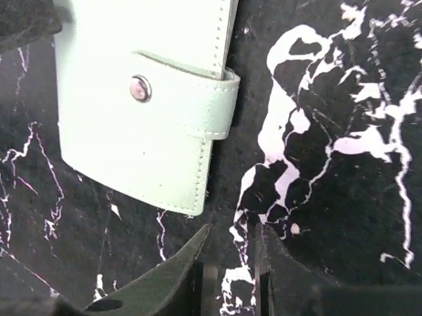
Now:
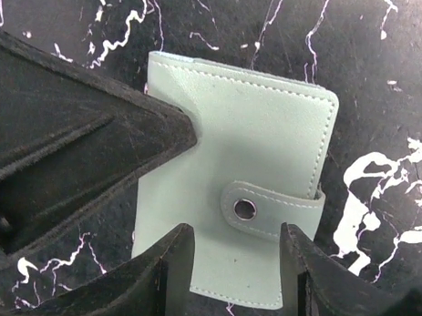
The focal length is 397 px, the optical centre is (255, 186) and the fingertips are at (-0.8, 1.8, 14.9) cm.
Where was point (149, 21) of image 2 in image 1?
out of view
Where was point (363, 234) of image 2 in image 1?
[291, 137]
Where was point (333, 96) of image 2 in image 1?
out of view
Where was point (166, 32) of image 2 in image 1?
out of view
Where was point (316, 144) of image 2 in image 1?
[215, 3]
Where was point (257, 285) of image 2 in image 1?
[170, 184]
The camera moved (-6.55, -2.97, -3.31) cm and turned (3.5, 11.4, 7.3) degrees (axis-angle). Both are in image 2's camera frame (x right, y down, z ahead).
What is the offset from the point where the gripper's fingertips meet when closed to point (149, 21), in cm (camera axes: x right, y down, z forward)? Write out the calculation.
Match in image 1: out of view, so can't triangulate
Depth: about 16.3 cm
Right of the camera = (x - centre x) * depth / focal length = (149 - 255) * 16.3 / 397 = -4.4 cm
Down from the camera = (y - centre y) * depth / focal length = (21 - 186) * 16.3 / 397 = -6.8 cm
Offset = (right, down, depth) - fingertips = (-4.4, -6.8, 16.3) - (-0.8, 1.8, 14.9) = (-3.6, -8.6, 1.4) cm
Is that point where the fingertips would close? no
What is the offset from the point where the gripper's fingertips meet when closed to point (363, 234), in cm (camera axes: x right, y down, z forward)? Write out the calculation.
Match in image 1: (291, 137)
Lens distortion: small
With the camera's turn undone = (291, 137) rotated by (-3.5, -11.4, -7.3) degrees = (207, 162)
Parallax in x = 207 - 363 = -156 px
Pixels from centre = 207 - 255 = -48 px
Depth = (focal length * move right - pixels from centre * move ahead) / parallax = (397 * (-6.55) - (-48) * (-3.31)) / (-156) = (-2600.35 - 158.88) / (-156) = -2759.23 / (-156) = 17.7 cm
Right of the camera = (x - centre x) * depth / focal length = (363 - 255) * 17.7 / 397 = 4.8 cm
Down from the camera = (y - centre y) * depth / focal length = (234 - 186) * 17.7 / 397 = 2.1 cm
Offset = (right, down, depth) - fingertips = (4.8, 2.1, 17.7) - (-0.8, 1.8, 14.9) = (5.6, 0.3, 2.8) cm
Is that point where the fingertips would close? no
